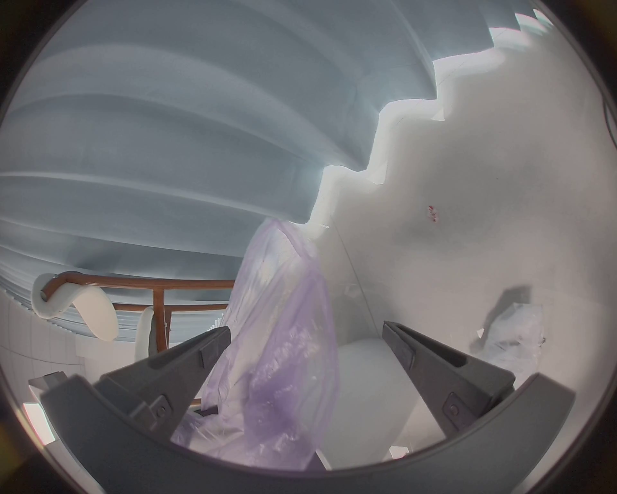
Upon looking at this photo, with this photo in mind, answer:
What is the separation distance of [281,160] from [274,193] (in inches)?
3.00

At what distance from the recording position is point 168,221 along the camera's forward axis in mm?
331

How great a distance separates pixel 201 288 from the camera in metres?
0.412

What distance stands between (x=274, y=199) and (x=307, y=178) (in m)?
0.102

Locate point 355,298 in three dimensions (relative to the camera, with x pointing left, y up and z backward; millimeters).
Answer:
(-103, -110, -343)

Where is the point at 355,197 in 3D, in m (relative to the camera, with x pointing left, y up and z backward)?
(-0.112, 0.118, -0.380)

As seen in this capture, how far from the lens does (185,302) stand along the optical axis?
1.986ft

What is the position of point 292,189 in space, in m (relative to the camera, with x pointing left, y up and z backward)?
(0.038, 0.137, -0.387)

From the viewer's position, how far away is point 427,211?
0.252 m

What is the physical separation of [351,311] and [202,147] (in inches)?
17.50

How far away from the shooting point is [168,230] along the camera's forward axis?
1.102 feet

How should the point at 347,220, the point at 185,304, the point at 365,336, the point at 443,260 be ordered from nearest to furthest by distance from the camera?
the point at 443,260 → the point at 365,336 → the point at 347,220 → the point at 185,304

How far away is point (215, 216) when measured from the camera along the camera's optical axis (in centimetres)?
40.2

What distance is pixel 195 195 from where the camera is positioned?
0.272 meters

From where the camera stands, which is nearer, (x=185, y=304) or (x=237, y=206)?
(x=237, y=206)

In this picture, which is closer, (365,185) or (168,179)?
(168,179)

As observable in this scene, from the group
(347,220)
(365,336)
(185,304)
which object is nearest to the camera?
(365,336)

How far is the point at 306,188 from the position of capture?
1.336 ft

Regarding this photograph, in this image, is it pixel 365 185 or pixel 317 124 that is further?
pixel 365 185

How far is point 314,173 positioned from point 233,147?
0.204 meters

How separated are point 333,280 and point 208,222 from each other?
14.02 inches

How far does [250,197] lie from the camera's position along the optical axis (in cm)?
33.5

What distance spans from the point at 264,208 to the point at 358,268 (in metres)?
0.248
